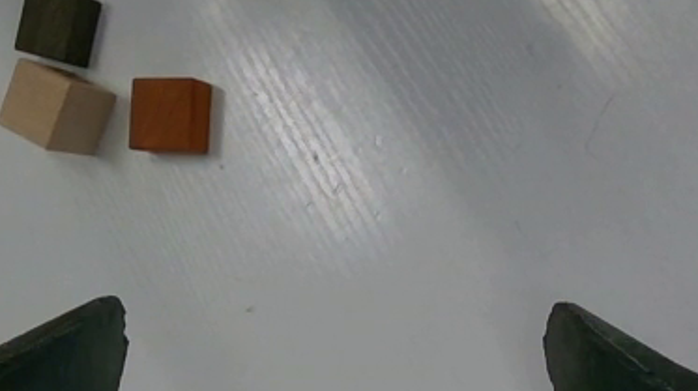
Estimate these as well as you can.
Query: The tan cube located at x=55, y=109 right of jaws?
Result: No.
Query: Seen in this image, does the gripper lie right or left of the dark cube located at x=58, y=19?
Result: right
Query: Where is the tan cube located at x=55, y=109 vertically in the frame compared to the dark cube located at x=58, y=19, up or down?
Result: down
